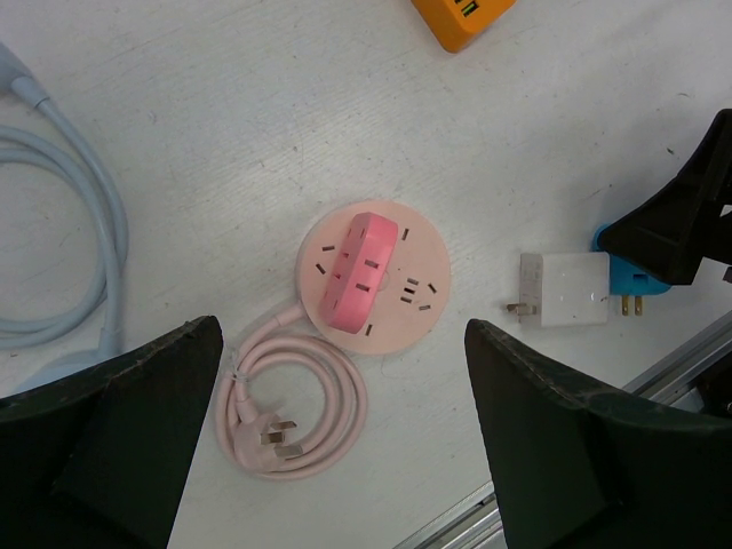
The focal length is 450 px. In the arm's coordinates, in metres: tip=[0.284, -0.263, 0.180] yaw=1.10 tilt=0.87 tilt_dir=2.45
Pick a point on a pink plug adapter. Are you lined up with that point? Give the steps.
Pink plug adapter: pixel (367, 248)
Going straight down, the gripper lands at: (297, 295)
Gap right in the picture ≈ 0.028 m
Gap up in the picture ≈ 0.028 m
Picture right, in the arm's axes = (cos(yaw), sin(yaw)) = (cos(1.10), sin(1.10)) = (0.454, 0.891)
Picture up, in the arm's axes = (-sin(yaw), cos(yaw)) = (-0.891, 0.454)
Move = gap right * picture right + gap up * picture up = 0.028 * (0.454, 0.891) + 0.028 * (-0.891, 0.454) = (-0.012, 0.038) m
New position = tip + move = (0.284, -0.263) + (-0.012, 0.038) = (0.272, -0.225) m
Length of the move = sqrt((-0.012)^2 + 0.038^2) = 0.040 m
Lined up (within 0.02 m)? 0.040 >= 0.02, so no
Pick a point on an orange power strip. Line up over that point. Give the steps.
Orange power strip: pixel (455, 22)
Going straight down, the gripper lands at: (297, 295)
Gap right in the picture ≈ 0.100 m
Gap up in the picture ≈ 0.174 m
Picture right, in the arm's axes = (cos(yaw), sin(yaw)) = (cos(1.10), sin(1.10)) = (0.454, 0.891)
Picture up, in the arm's axes = (-sin(yaw), cos(yaw)) = (-0.891, 0.454)
Move = gap right * picture right + gap up * picture up = 0.100 * (0.454, 0.891) + 0.174 * (-0.891, 0.454) = (-0.110, 0.168) m
New position = tip + move = (0.284, -0.263) + (-0.110, 0.168) = (0.174, -0.095) m
Length of the move = sqrt((-0.110)^2 + 0.168^2) = 0.201 m
Lined up already (within 0.02 m)? 0.201 >= 0.02, so no
